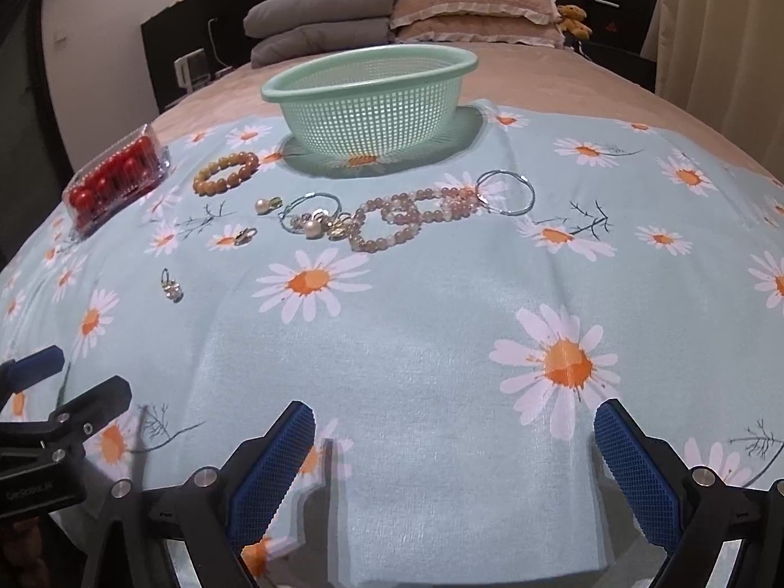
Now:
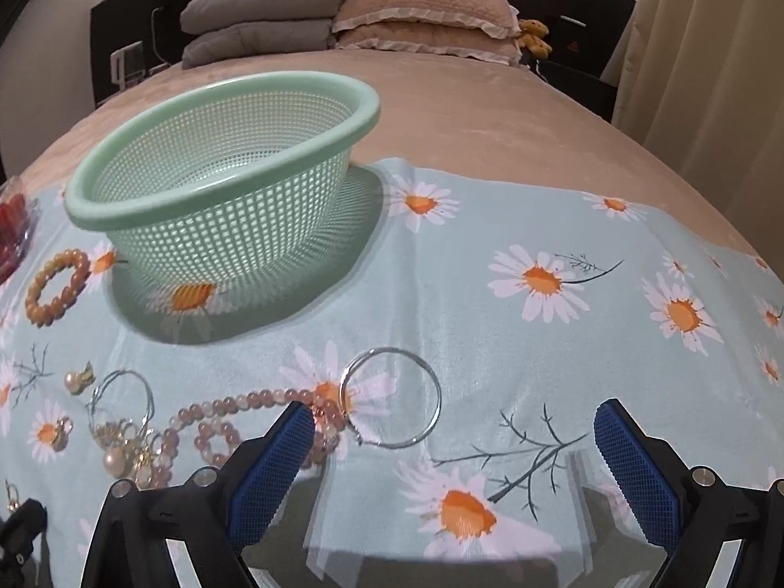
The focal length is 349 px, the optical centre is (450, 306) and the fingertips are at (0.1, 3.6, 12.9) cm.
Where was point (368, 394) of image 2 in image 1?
[492, 190]
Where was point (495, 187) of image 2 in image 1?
[553, 114]
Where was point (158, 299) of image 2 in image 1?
[336, 163]
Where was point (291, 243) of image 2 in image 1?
[428, 132]
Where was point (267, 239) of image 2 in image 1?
[416, 124]
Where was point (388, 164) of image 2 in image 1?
[479, 102]
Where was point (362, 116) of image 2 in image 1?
[466, 63]
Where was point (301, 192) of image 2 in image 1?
[432, 97]
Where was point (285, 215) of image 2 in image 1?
[424, 111]
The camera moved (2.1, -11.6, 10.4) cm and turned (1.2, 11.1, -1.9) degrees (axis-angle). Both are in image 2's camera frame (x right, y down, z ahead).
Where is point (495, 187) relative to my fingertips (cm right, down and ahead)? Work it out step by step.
Same point in image 1: (553, 114)
Lens distortion: too large to triangulate
Depth by eye ≈ 26.5 cm
Right of the camera ≈ 3.6 cm
Down from the camera ≈ -9.4 cm
Offset = (right, down, depth) − fingertips = (3.6, -9.4, 26.5) − (0.1, 3.6, 12.9) = (3.5, -13.0, 13.6) cm
Between the fingers? no
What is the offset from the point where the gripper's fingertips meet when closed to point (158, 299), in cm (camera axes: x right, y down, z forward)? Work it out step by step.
Same point in image 1: (336, 163)
Lens distortion: too large to triangulate
Depth by eye ≈ 14.6 cm
Right of the camera ≈ -16.5 cm
Down from the camera ≈ -0.4 cm
Offset = (right, down, depth) − fingertips = (-16.5, -0.4, 14.6) − (0.1, 3.6, 12.9) = (-16.6, -4.0, 1.7) cm
Between the fingers? no
